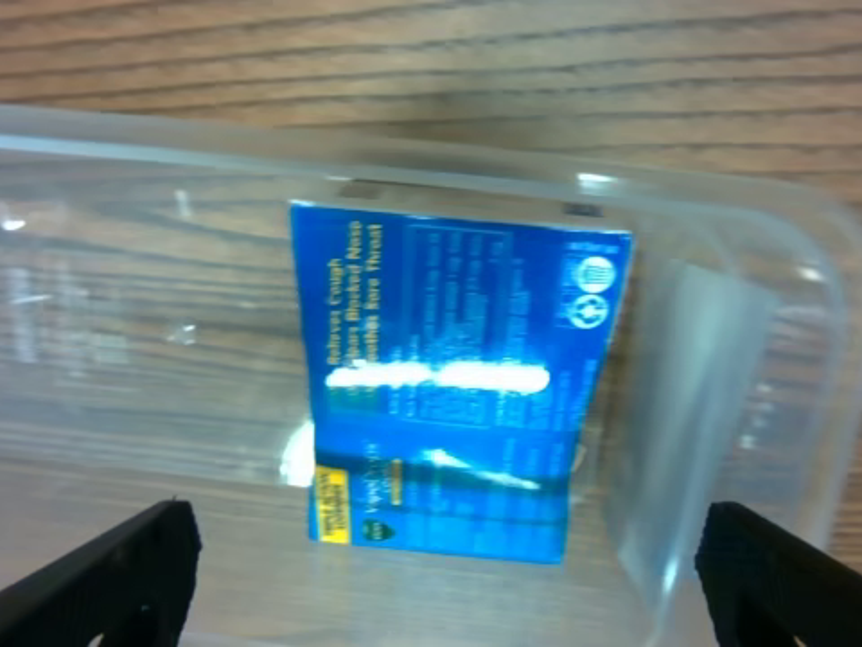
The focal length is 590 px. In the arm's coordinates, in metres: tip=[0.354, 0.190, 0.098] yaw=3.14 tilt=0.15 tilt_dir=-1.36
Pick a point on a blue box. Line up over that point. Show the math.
Blue box: at (458, 308)
Spot straight below the gripper: (448, 388)
Offset right in the picture ~ 0.002 m
Offset up in the picture ~ 0.023 m
Picture right, in the arm's axes = (cos(yaw), sin(yaw)) = (cos(3.14), sin(3.14)) = (-1.000, 0.002)
Picture up, in the arm's axes = (-sin(yaw), cos(yaw)) = (-0.002, -1.000)
Move = offset right * picture right + offset up * picture up = 0.002 * (-1.000, 0.002) + 0.023 * (-0.002, -1.000) = (-0.002, -0.023) m
New position = tip + move = (0.354, 0.190) + (-0.002, -0.023) = (0.352, 0.167) m
Distance to move = sqrt((-0.002)**2 + (-0.023)**2) = 0.023 m
Lined up before the move (within 0.02 m)? 0.023 >= 0.02, so no
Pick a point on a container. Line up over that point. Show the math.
Container: at (88, 378)
Spot straight below the gripper: (448, 388)
Offset right in the picture ~ -0.132 m
Offset up in the picture ~ -0.018 m
Picture right, in the arm's axes = (cos(yaw), sin(yaw)) = (cos(3.14), sin(3.14)) = (-1.000, 0.002)
Picture up, in the arm's axes = (-sin(yaw), cos(yaw)) = (-0.002, -1.000)
Move = offset right * picture right + offset up * picture up = -0.132 * (-1.000, 0.002) + (-0.018) * (-0.002, -1.000) = (0.132, 0.018) m
New position = tip + move = (0.354, 0.190) + (0.132, 0.018) = (0.486, 0.208) m
Distance to move = sqrt(0.132**2 + 0.018**2) = 0.133 m
Lined up before the move (within 0.02 m)? 0.133 >= 0.02, so no
